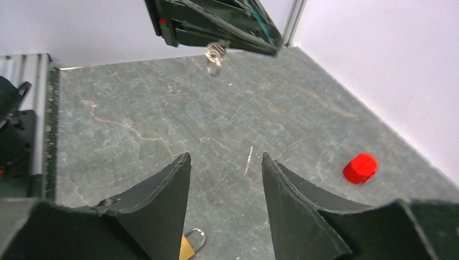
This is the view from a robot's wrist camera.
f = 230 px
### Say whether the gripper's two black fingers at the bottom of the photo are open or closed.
Open

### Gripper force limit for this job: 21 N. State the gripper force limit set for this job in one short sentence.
The gripper force limit is 21 N.

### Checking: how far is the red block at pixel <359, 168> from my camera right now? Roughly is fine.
The red block at pixel <359, 168> sits about 426 millimeters away.

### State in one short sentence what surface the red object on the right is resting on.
The red object is on the grey surface.

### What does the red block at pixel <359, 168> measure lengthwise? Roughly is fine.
It's about 69 millimeters long.

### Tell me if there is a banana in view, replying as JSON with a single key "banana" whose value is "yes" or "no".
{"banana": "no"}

